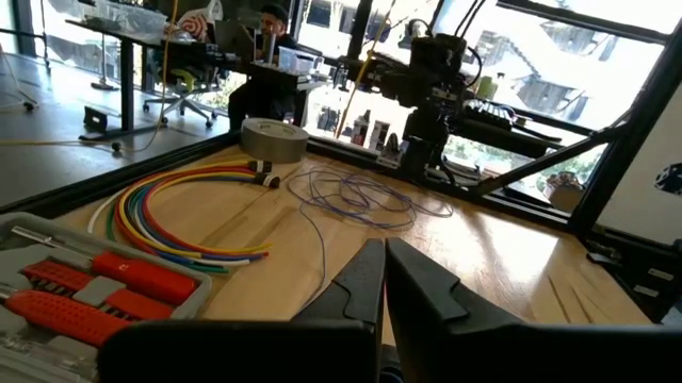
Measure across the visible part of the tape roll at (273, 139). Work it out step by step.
True size ≈ 12.6 cm
Edge pixels: (241, 134), (305, 147)
Size in pixels = sqrt((305 - 241)^2 + (147 - 134)^2) = 65 px
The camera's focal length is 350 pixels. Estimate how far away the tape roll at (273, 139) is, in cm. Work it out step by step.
Depth = focal length * true size / size in pixels = 350 * 12.6 / 65 = 67.8 cm
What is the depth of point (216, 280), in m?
0.337
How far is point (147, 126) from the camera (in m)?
3.088
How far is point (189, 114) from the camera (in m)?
3.758
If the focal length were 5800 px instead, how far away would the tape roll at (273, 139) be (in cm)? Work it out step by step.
Depth = focal length * true size / size in pixels = 5800 * 12.6 / 65 = 1124.3 cm
